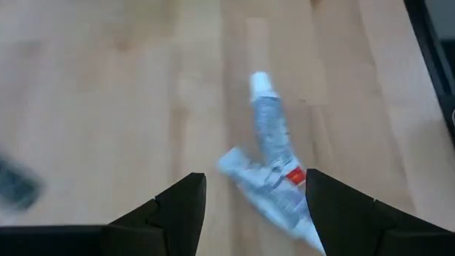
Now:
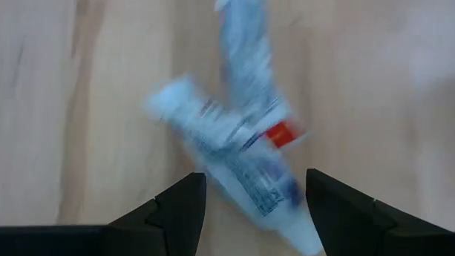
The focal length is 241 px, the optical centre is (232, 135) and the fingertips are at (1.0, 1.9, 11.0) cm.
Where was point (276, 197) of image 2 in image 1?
[297, 215]
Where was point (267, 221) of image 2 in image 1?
[294, 231]
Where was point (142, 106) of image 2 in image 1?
[212, 167]
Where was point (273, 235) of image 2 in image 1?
[302, 243]
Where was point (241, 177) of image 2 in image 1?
[276, 205]
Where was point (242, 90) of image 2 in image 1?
[270, 153]
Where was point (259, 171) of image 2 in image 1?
[286, 200]
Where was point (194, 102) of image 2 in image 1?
[243, 163]
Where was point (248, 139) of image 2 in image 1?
[277, 180]
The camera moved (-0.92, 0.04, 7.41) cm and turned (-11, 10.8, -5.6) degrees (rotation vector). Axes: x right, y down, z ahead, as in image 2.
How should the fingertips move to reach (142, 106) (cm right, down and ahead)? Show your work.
In image 1: (212, 167)
Lens distortion: small
Corrected for the turn = (212, 167) rotated by (11, -10.8, 5.6) degrees = (164, 116)
Disparity in x = 164 - 142 = 22 px
Pixels from centre = 164 - 232 = -68 px
Depth = (focal length * move right - pixels from centre * move ahead) / disparity = (241 * (-0.92) - (-68) * 7.41) / 22 = (-221.72 - (-503.88)) / 22 = 282.16 / 22 = 12.8 cm
Right of the camera = (x - centre x) * depth / focal length = (142 - 232) * 12.8 / 241 = -4.8 cm
Down from the camera = (y - centre y) * depth / focal length = (106 - 135) * 12.8 / 241 = -1.5 cm
From the fingertips = (right, down, depth) - fingertips = (-4.8, -1.5, 12.8) - (1.0, 1.9, 11.0) = (-5.8, -3.4, 1.8) cm
Between the fingers? no
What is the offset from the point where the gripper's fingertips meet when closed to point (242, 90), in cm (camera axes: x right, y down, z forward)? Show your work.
In image 1: (270, 153)
Lens distortion: small
Corrected for the turn = (270, 153) rotated by (11, -10.8, 5.6) degrees = (225, 108)
Disparity in y = 108 - 90 = 18 px
Pixels from centre = 108 - 135 = -27 px
Depth = (focal length * move down - pixels from centre * move ahead) / disparity = (241 * 0.04 - (-27) * 7.41) / 18 = (9.64 - (-200.07)) / 18 = 209.71 / 18 = 11.7 cm
Right of the camera = (x - centre x) * depth / focal length = (242 - 232) * 11.7 / 241 = 0.5 cm
Down from the camera = (y - centre y) * depth / focal length = (90 - 135) * 11.7 / 241 = -2.2 cm
From the fingertips = (right, down, depth) - fingertips = (0.5, -2.2, 11.7) - (1.0, 1.9, 11.0) = (-0.5, -4.1, 0.7) cm
Between the fingers? no
